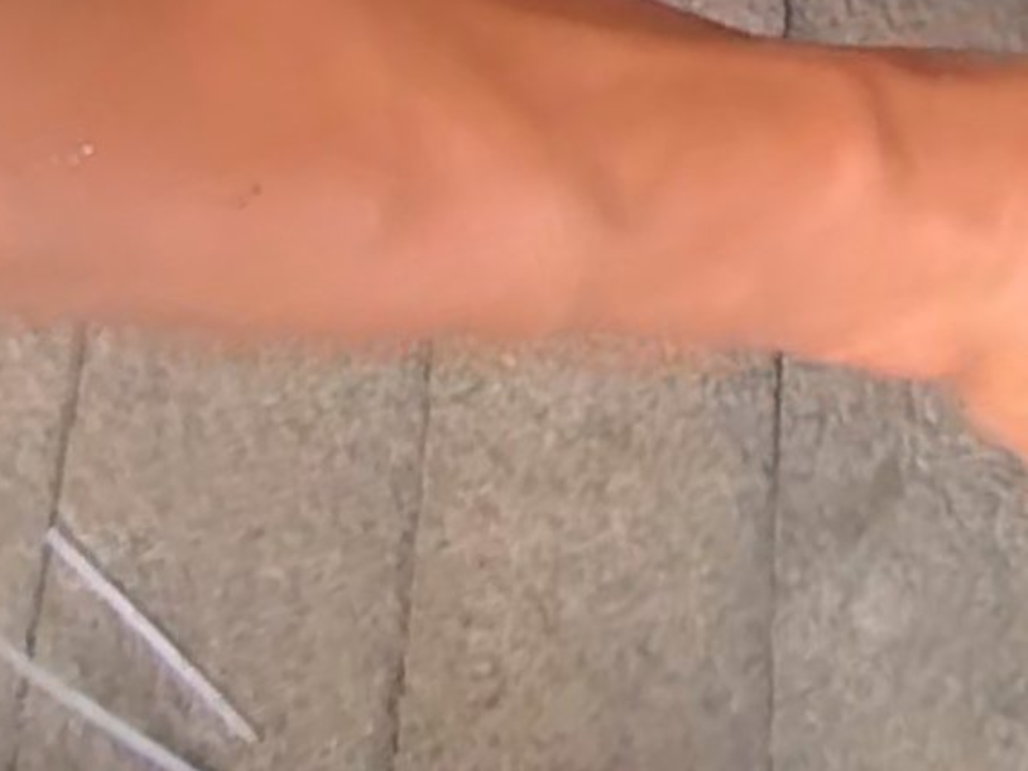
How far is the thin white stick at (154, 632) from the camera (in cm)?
38.9
